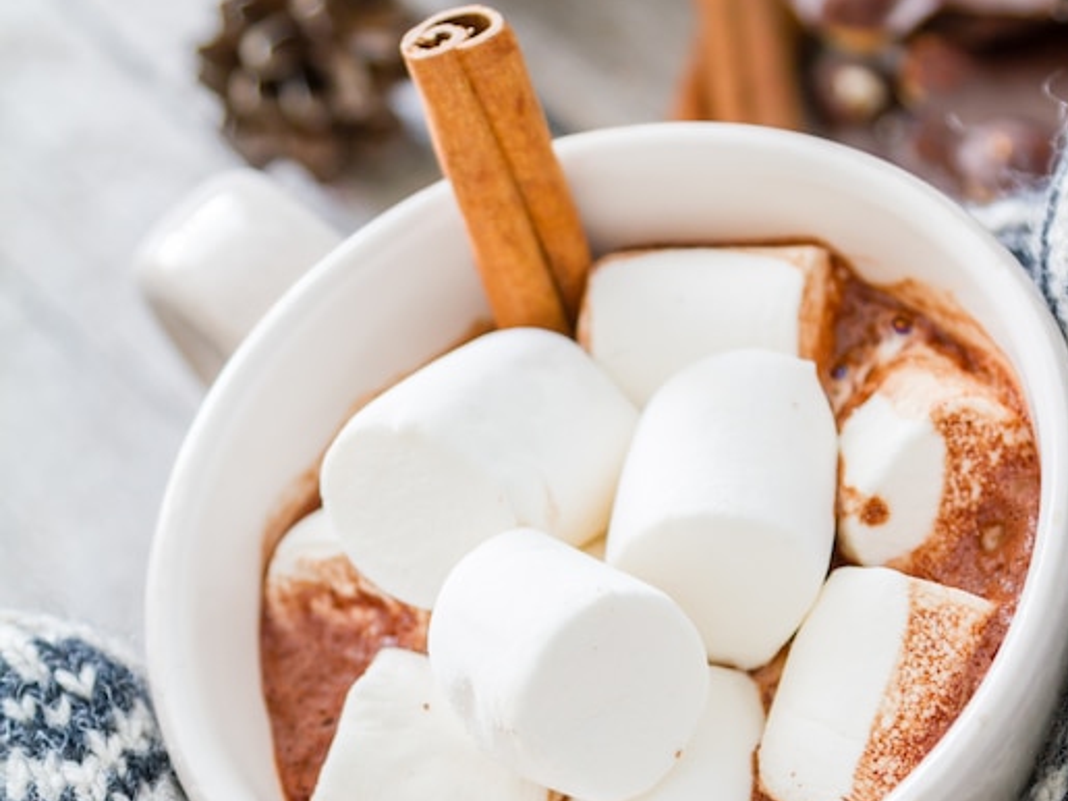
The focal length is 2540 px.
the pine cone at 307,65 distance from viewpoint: 38.1 cm
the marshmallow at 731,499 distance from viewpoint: 24.0 cm
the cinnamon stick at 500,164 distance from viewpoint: 25.8 cm
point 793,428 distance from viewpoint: 24.6 cm
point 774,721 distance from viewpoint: 24.1 cm
